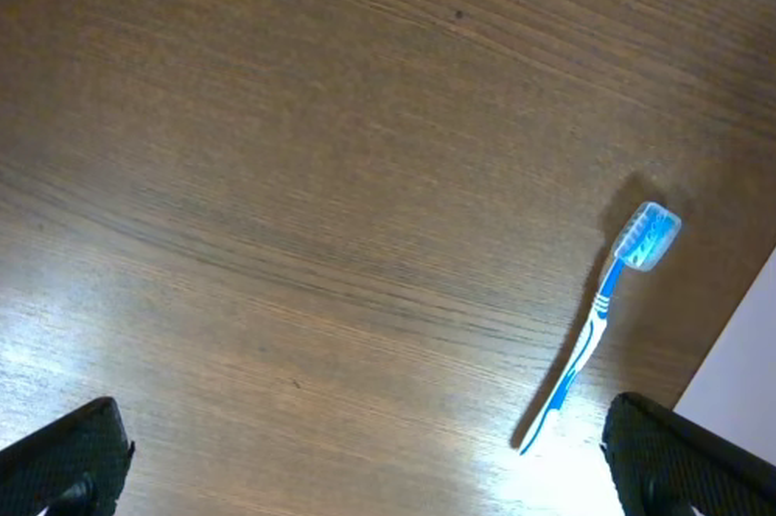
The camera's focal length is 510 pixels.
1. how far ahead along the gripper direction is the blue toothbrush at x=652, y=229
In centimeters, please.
The blue toothbrush at x=652, y=229 is 18.3 cm ahead.
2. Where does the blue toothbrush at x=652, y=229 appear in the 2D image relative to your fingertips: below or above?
In the 2D image, the blue toothbrush at x=652, y=229 is above the fingertips.
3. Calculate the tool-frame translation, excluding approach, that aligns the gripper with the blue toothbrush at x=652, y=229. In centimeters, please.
Shift 15.5 cm to the right and 4.2 cm down.
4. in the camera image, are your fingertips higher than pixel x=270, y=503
Yes.
